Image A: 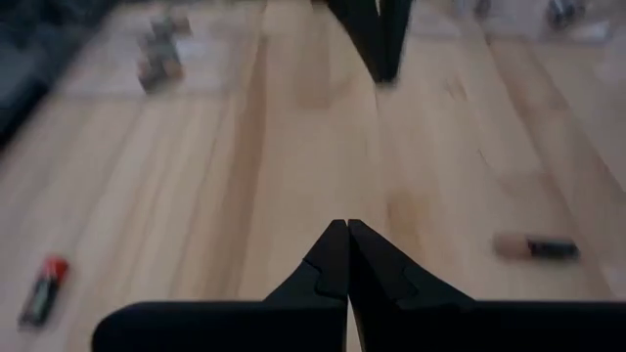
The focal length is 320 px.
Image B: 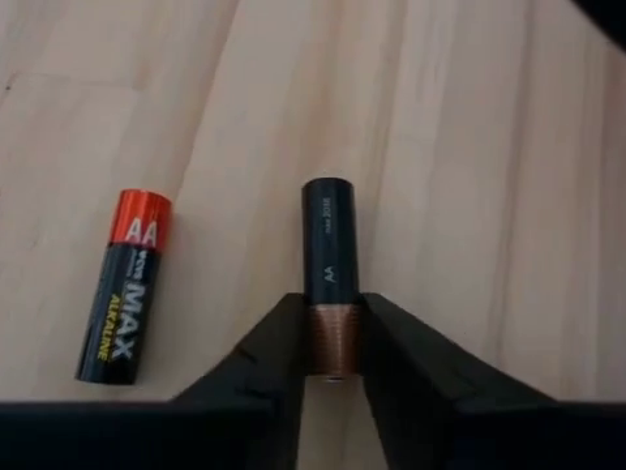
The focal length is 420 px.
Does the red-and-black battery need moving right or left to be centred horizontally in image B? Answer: right
